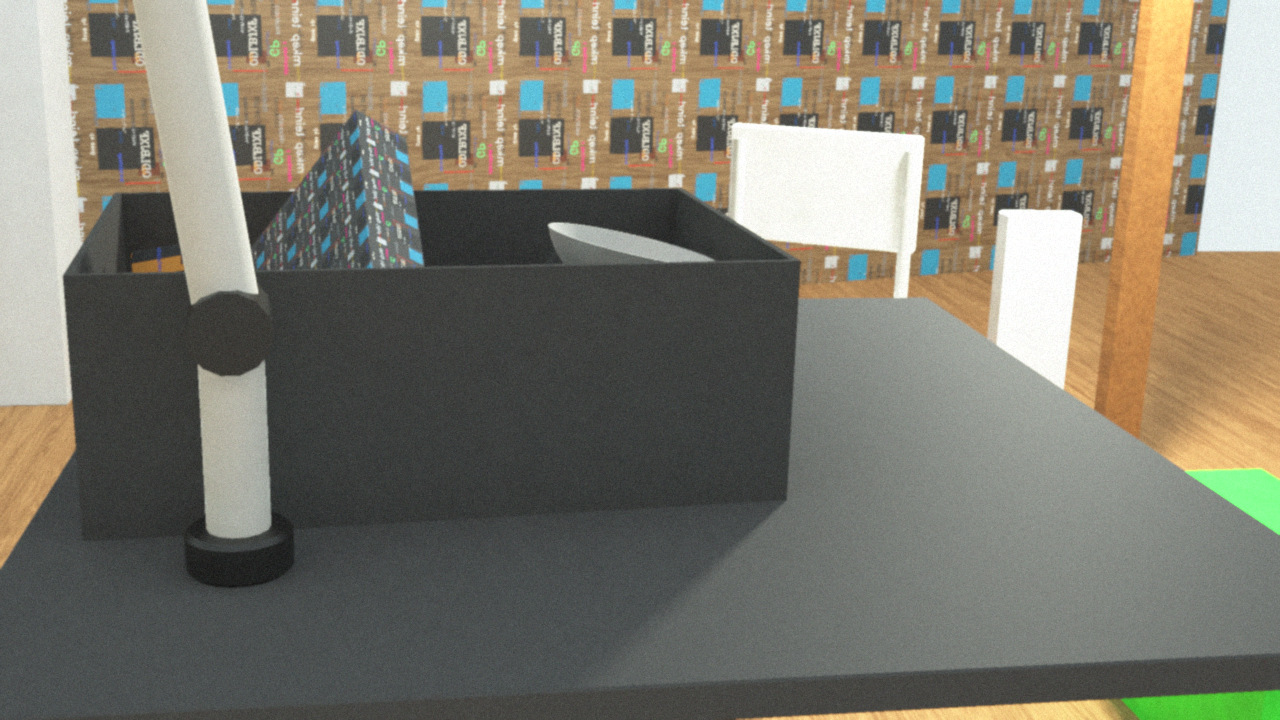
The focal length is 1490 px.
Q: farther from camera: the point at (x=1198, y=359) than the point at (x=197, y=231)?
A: yes
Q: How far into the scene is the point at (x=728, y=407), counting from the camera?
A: 130 cm
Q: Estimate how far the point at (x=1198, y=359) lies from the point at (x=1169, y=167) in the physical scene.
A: 158 cm
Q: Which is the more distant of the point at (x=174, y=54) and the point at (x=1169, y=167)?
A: the point at (x=1169, y=167)
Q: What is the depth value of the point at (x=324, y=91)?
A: 473 cm
